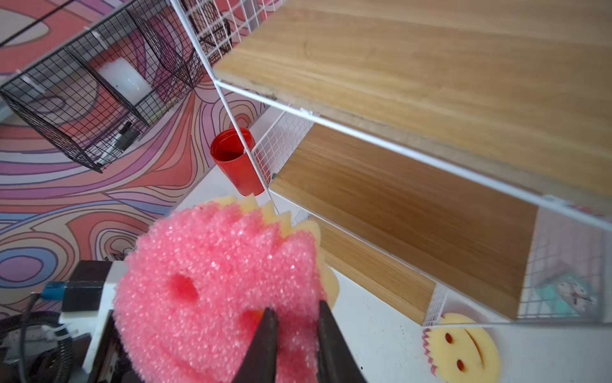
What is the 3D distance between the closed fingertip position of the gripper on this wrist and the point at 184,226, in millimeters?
60

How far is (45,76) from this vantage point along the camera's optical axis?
1.197ft

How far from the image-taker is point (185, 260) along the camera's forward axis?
9.8 cm

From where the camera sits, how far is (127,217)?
2.009 ft

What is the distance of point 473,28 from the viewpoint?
0.14 metres

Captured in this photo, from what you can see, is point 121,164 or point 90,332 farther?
point 121,164

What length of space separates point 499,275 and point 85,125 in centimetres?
70.4

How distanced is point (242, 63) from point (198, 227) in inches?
5.15

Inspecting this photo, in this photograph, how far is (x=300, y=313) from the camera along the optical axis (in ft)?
0.27

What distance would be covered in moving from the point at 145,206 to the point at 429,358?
0.77 metres

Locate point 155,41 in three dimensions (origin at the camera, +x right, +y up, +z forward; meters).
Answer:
(-0.303, 0.306, 0.471)

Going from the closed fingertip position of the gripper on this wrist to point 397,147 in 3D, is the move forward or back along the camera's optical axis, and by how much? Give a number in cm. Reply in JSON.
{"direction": "forward", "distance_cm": 2.7}

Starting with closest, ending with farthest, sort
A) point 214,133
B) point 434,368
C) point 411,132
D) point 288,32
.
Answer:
point 411,132, point 288,32, point 434,368, point 214,133

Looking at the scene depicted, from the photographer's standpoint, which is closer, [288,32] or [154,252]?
[154,252]

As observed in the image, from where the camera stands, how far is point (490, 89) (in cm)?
11.4

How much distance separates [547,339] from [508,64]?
1.632ft

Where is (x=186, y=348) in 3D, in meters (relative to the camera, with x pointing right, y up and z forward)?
(-0.050, -0.069, 0.100)

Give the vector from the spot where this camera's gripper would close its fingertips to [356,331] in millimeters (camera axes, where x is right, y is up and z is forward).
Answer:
(124, -207, 325)

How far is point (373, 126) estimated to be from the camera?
0.405ft

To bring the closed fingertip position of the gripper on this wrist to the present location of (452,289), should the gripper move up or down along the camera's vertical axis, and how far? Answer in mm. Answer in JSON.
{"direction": "down", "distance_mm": 41}

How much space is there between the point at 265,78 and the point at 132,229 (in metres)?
0.69

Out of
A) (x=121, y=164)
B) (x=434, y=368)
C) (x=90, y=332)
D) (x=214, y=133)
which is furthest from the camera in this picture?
(x=214, y=133)

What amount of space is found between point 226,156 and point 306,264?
1.741 feet

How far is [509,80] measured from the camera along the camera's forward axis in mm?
114

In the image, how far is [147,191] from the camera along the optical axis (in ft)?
2.06

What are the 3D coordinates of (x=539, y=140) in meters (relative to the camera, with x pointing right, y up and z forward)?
(0.110, 0.021, 0.096)
